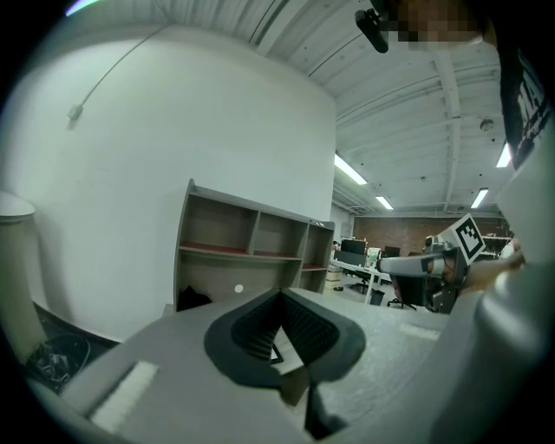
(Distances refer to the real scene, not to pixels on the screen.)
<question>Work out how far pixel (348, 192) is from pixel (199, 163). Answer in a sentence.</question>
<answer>As the crow flies, pixel (348, 192) to pixel (199, 163) is 163.3 inches.</answer>
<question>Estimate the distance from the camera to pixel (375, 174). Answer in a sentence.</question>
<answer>Pixel (375, 174) lies at roughly 102.5 inches from the camera.</answer>
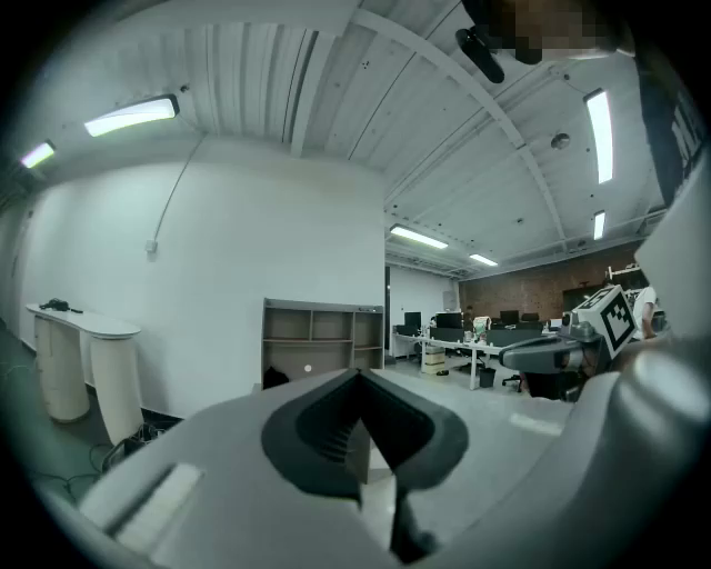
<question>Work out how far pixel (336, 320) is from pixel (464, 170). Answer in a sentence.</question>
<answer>As the crow flies, pixel (336, 320) to pixel (464, 170) is 87.1 inches.</answer>
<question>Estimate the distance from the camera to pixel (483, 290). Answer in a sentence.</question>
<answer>Pixel (483, 290) lies at roughly 186.4 inches from the camera.</answer>
